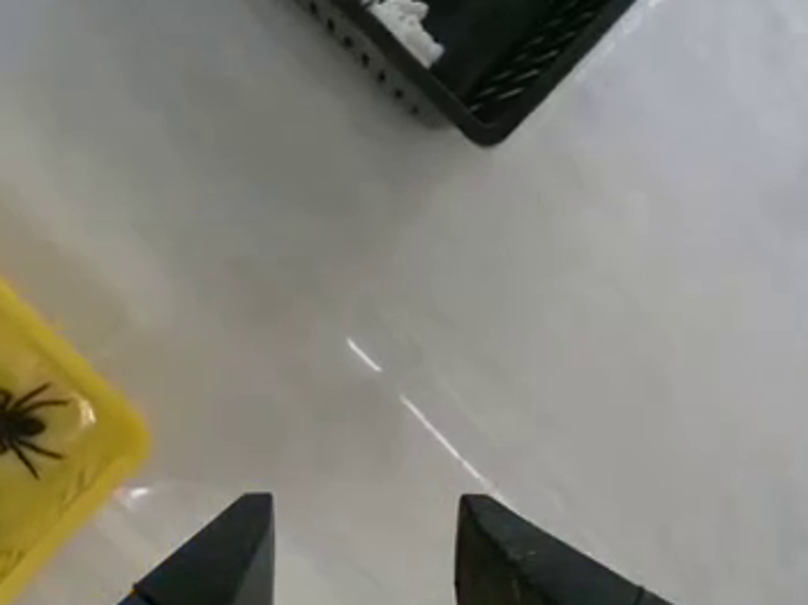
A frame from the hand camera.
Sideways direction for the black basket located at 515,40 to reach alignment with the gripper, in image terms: left.
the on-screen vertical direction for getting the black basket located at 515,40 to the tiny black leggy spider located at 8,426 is down
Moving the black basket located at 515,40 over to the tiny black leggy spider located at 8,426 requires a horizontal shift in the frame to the left.
